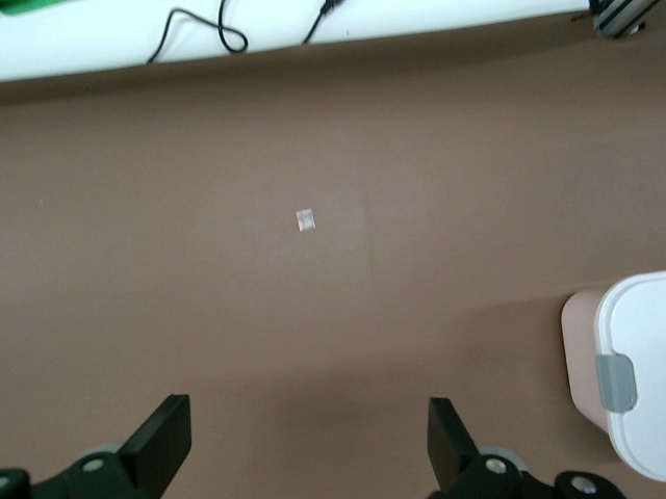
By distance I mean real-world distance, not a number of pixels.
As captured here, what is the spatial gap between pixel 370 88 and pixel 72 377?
0.645 meters

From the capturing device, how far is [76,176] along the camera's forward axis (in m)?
0.631

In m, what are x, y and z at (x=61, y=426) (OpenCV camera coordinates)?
(-0.423, 0.267, 0.616)

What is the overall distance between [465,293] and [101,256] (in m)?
0.566

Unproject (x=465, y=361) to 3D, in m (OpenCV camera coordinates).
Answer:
(0.195, 0.162, 0.606)

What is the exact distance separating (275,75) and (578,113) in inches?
18.66

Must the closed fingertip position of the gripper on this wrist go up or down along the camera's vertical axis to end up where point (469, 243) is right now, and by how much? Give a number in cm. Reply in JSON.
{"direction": "up", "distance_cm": 7.8}

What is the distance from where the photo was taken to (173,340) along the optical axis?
24.30 inches

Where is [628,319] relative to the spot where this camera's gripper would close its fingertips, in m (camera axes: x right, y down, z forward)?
(0.351, 0.015, 0.302)

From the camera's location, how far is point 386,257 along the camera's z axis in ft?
2.020

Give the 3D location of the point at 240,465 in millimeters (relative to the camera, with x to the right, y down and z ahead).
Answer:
(-145, 320, 607)

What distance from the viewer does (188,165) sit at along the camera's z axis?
24.72 inches

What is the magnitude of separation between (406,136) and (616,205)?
0.338 meters

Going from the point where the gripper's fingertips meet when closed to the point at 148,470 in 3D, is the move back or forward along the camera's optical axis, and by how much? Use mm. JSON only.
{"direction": "back", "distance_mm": 47}

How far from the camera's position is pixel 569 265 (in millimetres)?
609

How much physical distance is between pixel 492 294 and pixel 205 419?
47.6 centimetres

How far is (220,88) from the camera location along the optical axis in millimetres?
631

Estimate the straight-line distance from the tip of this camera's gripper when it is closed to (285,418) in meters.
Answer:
0.487

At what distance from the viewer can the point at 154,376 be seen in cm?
61.6

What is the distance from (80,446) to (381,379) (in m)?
0.473

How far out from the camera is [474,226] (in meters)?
0.615

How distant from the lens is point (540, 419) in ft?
1.968
